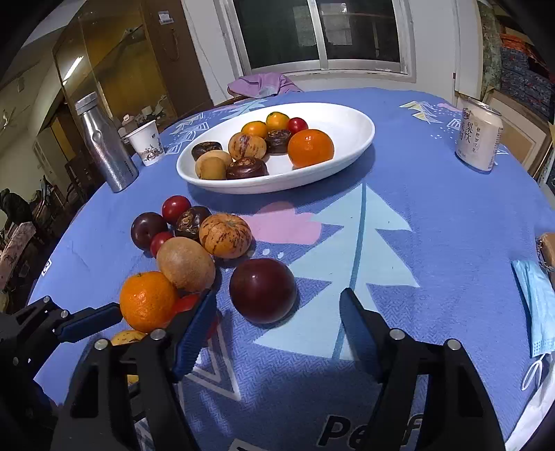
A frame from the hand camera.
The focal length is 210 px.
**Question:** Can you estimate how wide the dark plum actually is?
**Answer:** Width-wise, the dark plum comes in at 3.9cm.

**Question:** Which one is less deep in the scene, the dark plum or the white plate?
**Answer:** Between the dark plum and the white plate, the one that comes first in depth is the dark plum.

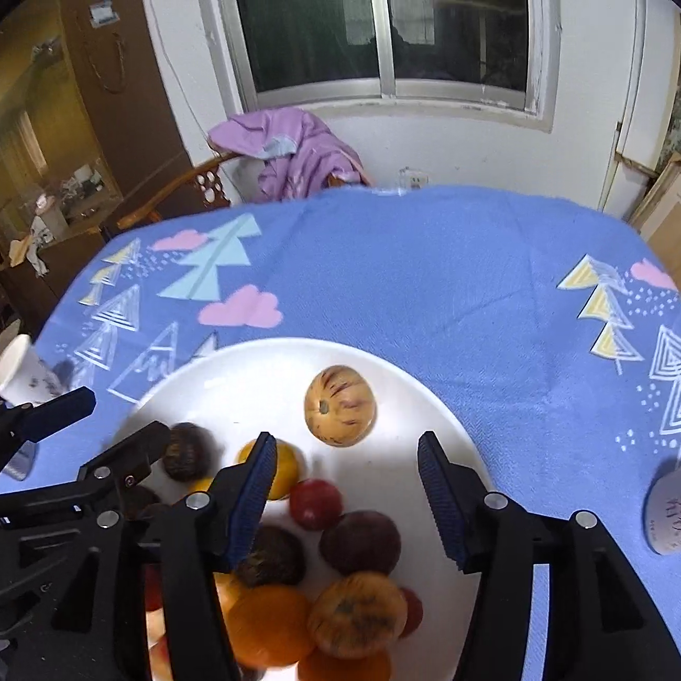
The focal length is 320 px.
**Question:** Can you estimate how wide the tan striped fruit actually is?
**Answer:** Width-wise, the tan striped fruit comes in at 4.4cm.

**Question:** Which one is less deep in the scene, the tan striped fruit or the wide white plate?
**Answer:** Between the tan striped fruit and the wide white plate, the one that comes first in depth is the tan striped fruit.

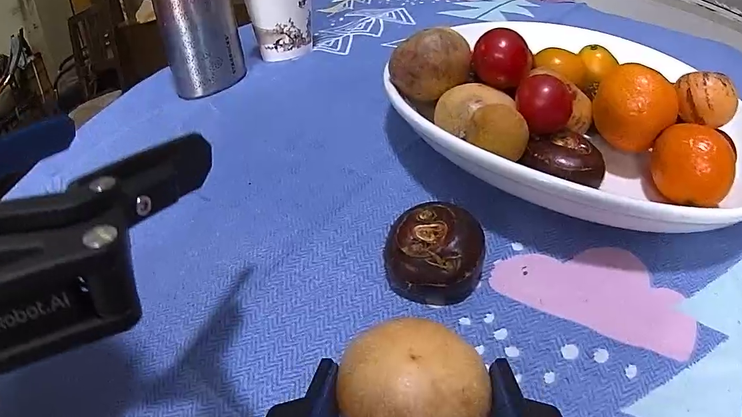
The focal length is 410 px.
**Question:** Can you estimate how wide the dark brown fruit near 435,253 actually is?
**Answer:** Width-wise, the dark brown fruit near 435,253 comes in at 3.6cm.

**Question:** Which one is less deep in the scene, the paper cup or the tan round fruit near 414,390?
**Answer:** Between the paper cup and the tan round fruit near 414,390, the one that comes first in depth is the tan round fruit.

